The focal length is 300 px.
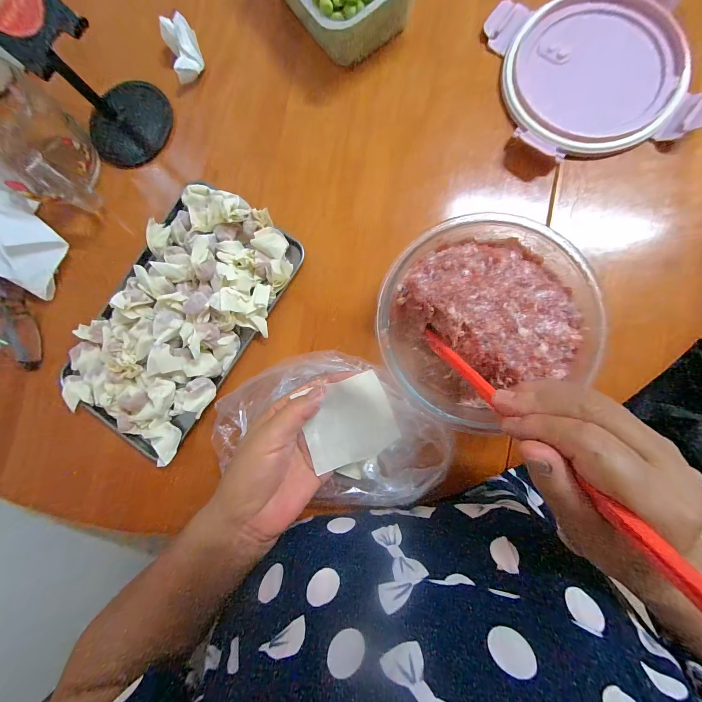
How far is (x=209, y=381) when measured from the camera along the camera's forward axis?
30.0cm

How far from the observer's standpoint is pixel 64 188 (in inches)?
12.10

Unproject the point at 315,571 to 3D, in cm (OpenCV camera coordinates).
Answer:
(-2.5, 15.5, 21.4)

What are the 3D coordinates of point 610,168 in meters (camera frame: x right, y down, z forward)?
(0.253, -0.178, 0.297)

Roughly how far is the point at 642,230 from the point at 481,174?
6.17 inches

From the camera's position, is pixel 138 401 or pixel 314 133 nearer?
pixel 138 401

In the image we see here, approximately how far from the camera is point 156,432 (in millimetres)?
301

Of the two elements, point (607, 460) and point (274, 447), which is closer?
point (607, 460)

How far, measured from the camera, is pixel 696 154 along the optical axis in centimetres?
29.2

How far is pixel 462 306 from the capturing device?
244 mm

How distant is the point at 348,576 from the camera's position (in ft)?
0.696

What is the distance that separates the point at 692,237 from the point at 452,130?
24.6 centimetres

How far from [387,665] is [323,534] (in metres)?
0.087

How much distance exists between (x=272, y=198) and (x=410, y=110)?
17.8 centimetres

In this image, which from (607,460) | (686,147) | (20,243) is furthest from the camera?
(20,243)

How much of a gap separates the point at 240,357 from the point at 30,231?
28.7 cm

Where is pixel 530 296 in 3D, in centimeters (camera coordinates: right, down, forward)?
(14.1, -4.3, 23.9)

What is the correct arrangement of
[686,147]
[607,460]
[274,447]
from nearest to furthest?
[607,460] < [274,447] < [686,147]

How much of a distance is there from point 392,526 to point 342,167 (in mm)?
354

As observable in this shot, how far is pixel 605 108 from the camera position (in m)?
0.305

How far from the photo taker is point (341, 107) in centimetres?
33.1

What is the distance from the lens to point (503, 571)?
0.198m

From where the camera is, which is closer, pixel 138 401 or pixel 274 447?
pixel 274 447
